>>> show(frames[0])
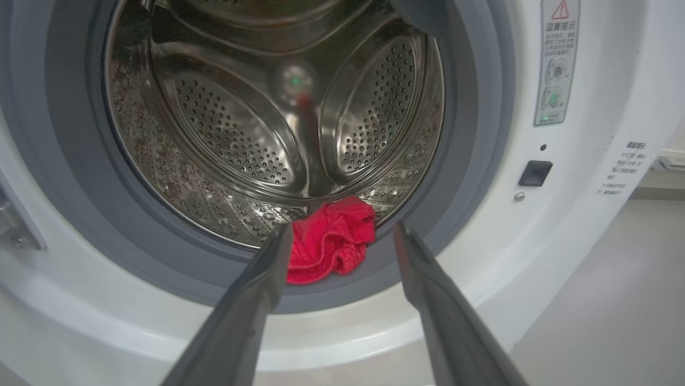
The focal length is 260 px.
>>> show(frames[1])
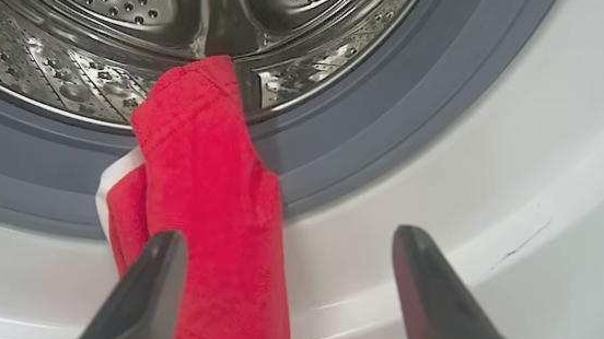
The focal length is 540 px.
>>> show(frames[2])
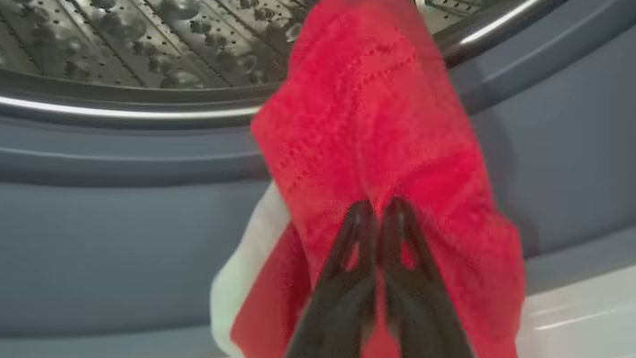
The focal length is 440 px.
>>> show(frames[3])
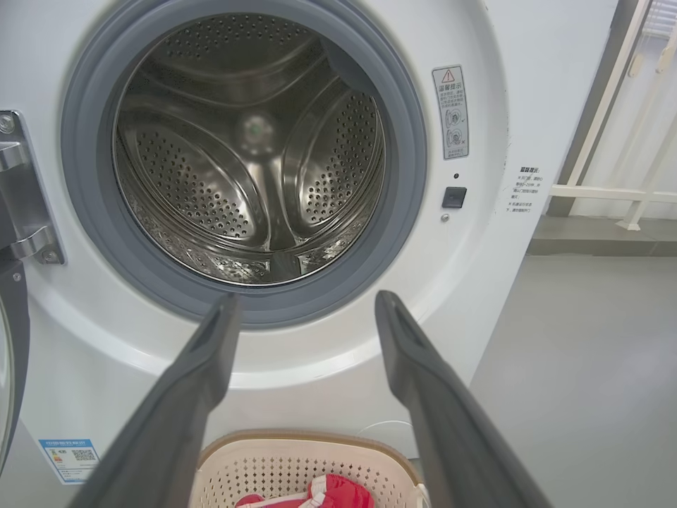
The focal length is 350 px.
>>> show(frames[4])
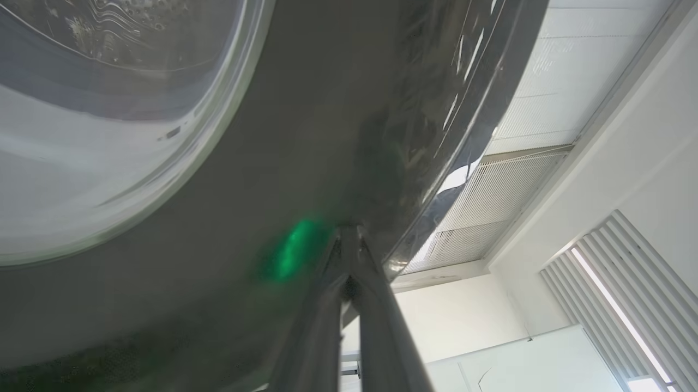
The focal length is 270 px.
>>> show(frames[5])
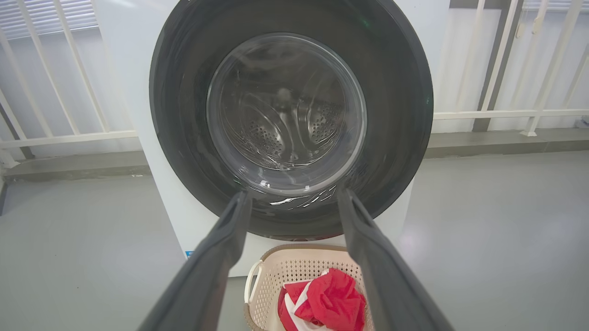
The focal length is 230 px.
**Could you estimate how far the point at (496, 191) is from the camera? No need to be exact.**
38 inches, roughly.

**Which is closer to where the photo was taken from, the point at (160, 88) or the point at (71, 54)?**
That's the point at (160, 88).

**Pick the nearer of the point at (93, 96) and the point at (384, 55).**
The nearer one is the point at (384, 55).

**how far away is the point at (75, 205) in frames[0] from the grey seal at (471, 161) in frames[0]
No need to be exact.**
Looks like 11 inches.

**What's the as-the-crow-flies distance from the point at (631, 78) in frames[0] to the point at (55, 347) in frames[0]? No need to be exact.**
Best guess: 20 inches.

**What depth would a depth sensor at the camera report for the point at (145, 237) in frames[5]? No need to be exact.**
I'd estimate 32 inches.

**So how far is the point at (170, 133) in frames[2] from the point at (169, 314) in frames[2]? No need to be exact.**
I'd say 3 inches.

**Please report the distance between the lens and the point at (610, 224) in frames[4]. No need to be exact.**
Close to 66 inches.

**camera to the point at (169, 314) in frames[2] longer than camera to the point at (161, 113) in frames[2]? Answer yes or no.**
no

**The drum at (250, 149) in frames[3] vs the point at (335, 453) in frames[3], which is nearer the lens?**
That's the point at (335, 453) in frames[3].

